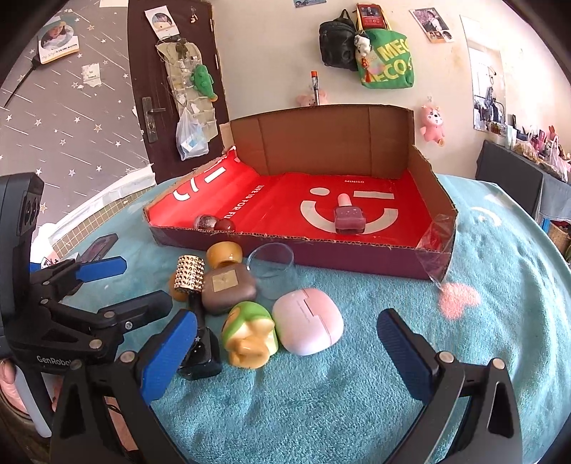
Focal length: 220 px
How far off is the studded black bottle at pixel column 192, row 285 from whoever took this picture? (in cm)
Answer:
It's 17 cm away.
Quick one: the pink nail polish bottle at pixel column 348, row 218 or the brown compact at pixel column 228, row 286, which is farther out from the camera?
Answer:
the pink nail polish bottle
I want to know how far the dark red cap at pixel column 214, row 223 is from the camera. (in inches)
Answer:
That's 10 in.
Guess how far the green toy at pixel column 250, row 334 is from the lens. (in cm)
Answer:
About 13 cm.
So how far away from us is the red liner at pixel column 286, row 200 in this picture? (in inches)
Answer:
Roughly 13 in.
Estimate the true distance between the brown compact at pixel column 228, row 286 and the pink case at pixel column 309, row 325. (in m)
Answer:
They're about 0.08 m apart.
